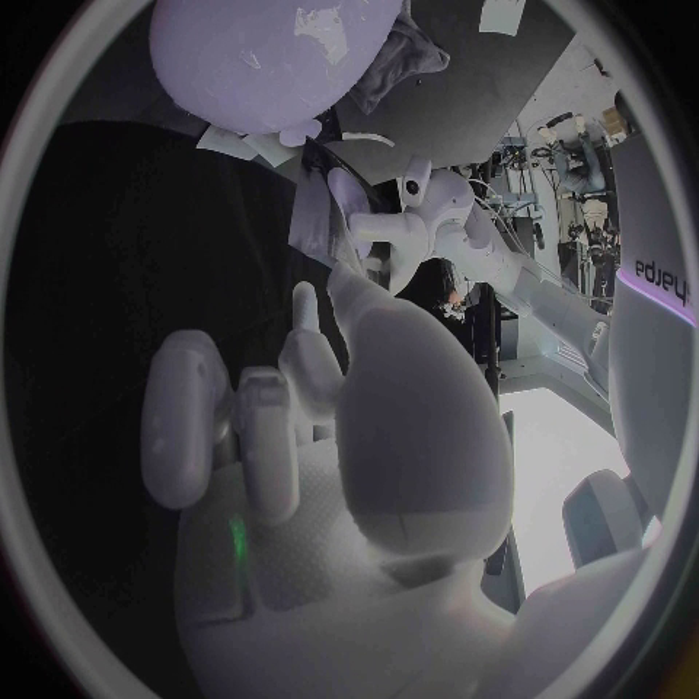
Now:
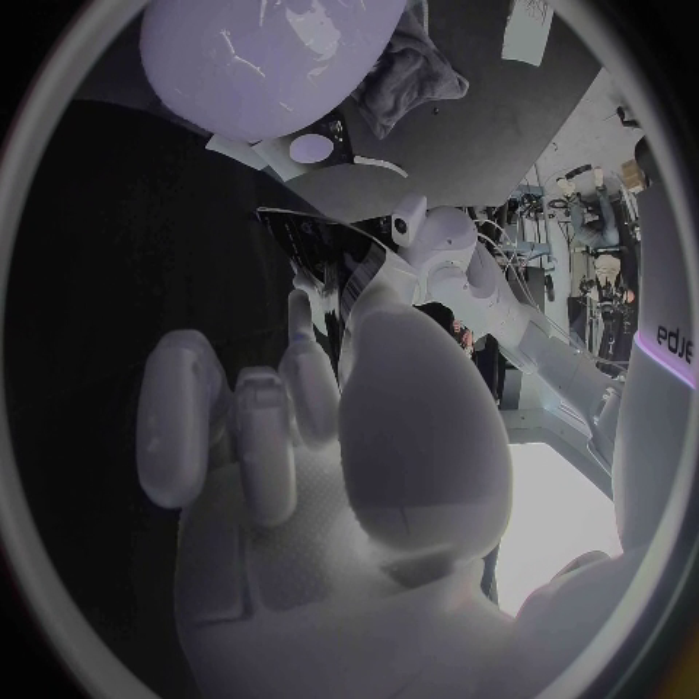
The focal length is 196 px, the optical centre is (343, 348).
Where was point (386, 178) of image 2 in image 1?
[374, 149]
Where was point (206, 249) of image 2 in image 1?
[200, 249]
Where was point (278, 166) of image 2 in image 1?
[268, 154]
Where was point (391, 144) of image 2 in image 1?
[376, 118]
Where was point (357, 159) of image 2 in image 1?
[345, 135]
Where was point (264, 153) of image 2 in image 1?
[254, 143]
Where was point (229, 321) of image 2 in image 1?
[231, 315]
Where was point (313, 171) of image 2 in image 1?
[302, 153]
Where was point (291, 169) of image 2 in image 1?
[281, 154]
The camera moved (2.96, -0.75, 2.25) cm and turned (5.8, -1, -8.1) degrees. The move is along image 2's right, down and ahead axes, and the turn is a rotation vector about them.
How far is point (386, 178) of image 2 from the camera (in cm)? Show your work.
In image 1: (374, 149)
Lens distortion: too large to triangulate
Depth ≈ 41.4 cm
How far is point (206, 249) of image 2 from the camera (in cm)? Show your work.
In image 1: (200, 249)
Lens distortion: too large to triangulate
Depth ≈ 52.2 cm
